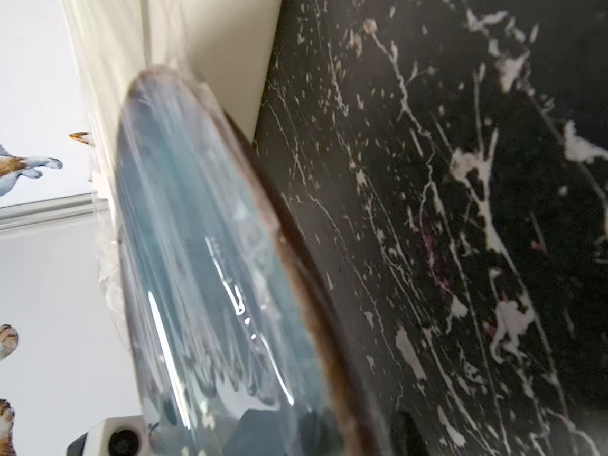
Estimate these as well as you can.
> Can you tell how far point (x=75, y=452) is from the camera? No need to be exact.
24 cm
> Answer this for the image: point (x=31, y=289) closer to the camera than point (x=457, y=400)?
no
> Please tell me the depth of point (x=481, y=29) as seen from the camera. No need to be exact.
8 cm
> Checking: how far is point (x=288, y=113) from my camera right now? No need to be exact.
18 cm
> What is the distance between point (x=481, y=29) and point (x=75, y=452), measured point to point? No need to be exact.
29 cm
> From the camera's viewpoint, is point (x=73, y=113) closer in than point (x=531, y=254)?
no
